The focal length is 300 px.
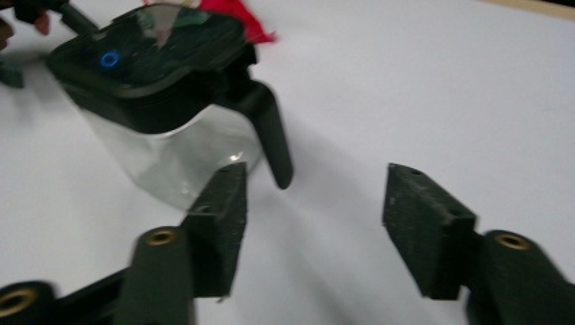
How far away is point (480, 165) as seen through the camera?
7.19 inches

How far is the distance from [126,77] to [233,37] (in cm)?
4.6

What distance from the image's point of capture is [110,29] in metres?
0.14

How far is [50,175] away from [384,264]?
0.23 metres

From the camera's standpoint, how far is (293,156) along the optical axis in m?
0.20

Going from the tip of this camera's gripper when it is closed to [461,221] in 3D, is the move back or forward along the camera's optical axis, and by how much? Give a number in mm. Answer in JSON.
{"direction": "back", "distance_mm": 46}

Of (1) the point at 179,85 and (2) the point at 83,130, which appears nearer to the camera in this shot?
(1) the point at 179,85

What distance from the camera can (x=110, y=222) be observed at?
17.5 centimetres

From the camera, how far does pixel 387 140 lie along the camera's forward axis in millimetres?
203

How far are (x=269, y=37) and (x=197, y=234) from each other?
283mm

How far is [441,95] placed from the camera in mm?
232

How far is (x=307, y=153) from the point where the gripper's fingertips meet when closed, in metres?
0.09

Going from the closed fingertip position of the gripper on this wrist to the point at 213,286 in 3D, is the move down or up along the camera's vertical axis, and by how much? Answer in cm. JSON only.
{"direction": "down", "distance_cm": 2.4}

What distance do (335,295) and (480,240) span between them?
87 mm

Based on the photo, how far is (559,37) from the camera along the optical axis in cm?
27.5

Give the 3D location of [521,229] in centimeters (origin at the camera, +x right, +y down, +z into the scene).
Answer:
(12.3, 3.5, 15.3)

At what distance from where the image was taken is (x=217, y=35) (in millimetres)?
129

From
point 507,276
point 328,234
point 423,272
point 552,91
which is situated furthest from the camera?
point 552,91

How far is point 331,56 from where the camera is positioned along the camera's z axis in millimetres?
284

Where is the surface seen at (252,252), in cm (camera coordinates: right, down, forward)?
(-1.8, 4.8, 15.6)

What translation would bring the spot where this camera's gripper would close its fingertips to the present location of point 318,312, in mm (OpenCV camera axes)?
(5, 62, 21)

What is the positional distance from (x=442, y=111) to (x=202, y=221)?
20.9 centimetres

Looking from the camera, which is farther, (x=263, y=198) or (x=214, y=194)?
(x=263, y=198)

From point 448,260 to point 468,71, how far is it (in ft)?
0.78

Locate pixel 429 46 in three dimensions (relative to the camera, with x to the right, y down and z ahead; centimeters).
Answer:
(13.7, -11.1, 28.2)

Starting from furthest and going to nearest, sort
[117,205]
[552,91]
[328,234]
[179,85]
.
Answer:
1. [552,91]
2. [117,205]
3. [328,234]
4. [179,85]
